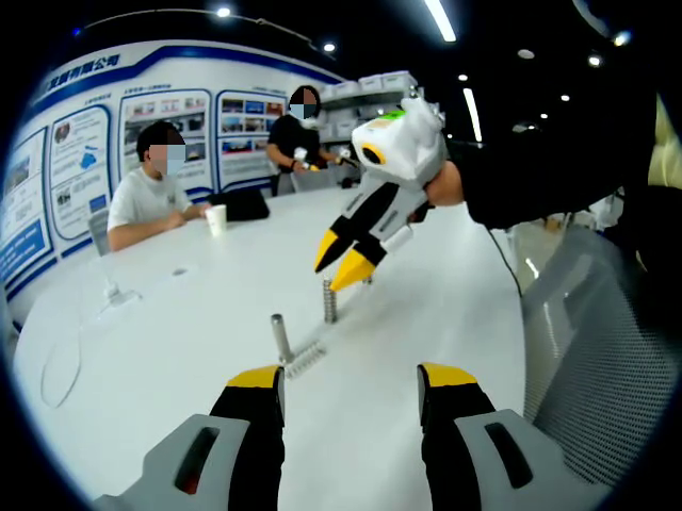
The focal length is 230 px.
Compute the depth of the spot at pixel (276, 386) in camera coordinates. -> about 8.3 cm
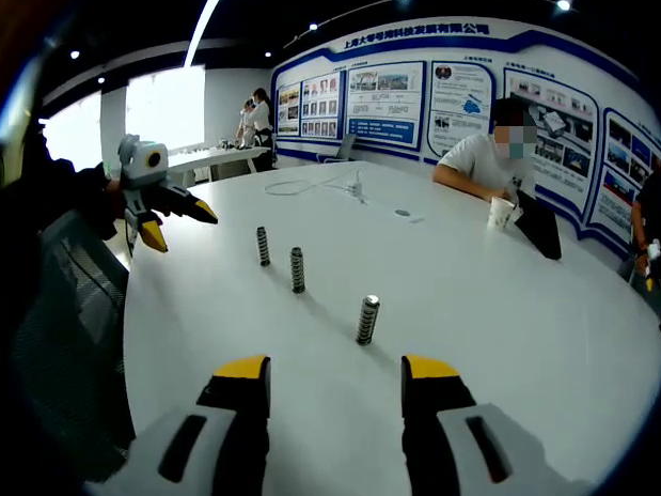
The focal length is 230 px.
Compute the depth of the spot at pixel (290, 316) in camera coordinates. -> about 23.9 cm
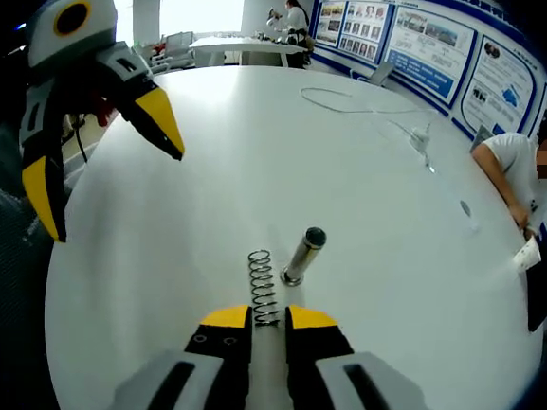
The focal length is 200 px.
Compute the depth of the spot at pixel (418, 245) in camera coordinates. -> about 17.0 cm
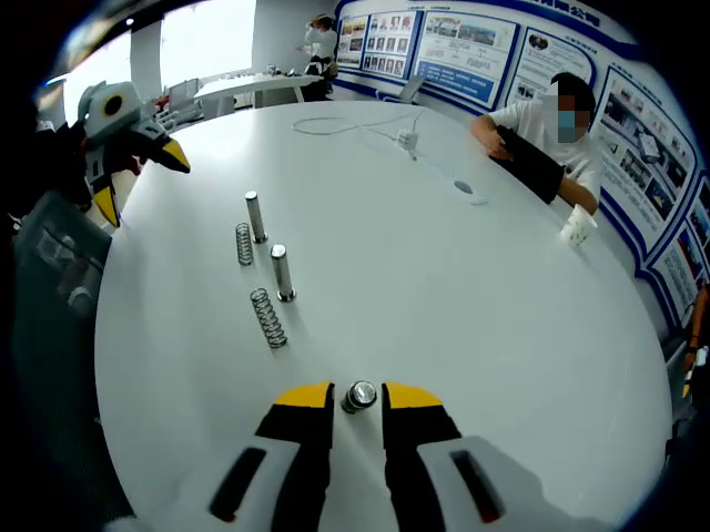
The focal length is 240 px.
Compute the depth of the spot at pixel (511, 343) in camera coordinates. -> about 19.7 cm
